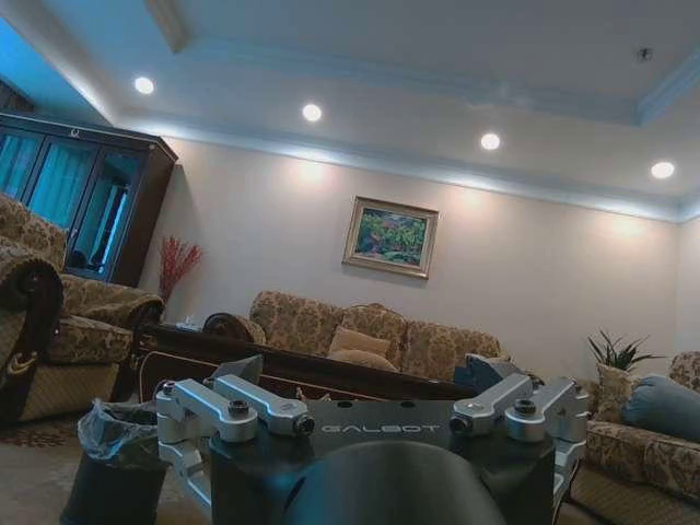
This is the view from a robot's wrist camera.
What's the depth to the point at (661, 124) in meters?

3.02

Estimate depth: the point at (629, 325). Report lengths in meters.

3.71

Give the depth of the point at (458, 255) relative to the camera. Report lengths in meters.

3.90

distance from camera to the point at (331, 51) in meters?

3.11

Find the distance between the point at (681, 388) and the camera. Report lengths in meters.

2.01

